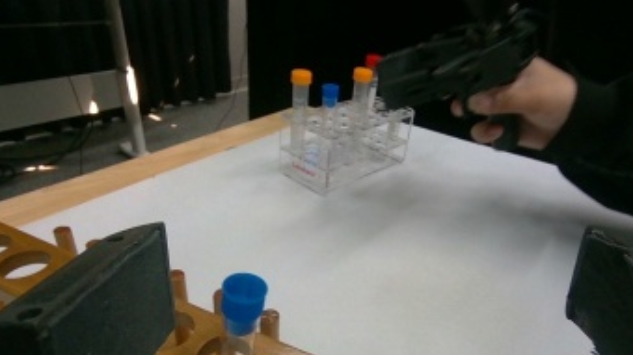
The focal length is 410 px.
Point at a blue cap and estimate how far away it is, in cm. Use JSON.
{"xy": [244, 289], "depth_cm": 14.7}
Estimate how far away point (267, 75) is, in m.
1.597
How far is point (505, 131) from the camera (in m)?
0.381
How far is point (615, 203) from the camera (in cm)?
41.3
